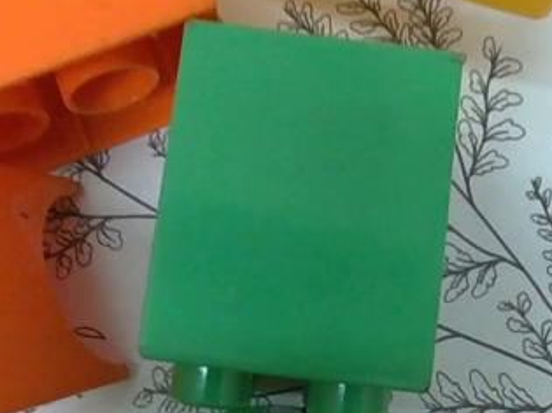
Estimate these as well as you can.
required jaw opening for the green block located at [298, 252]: 0.031 m.
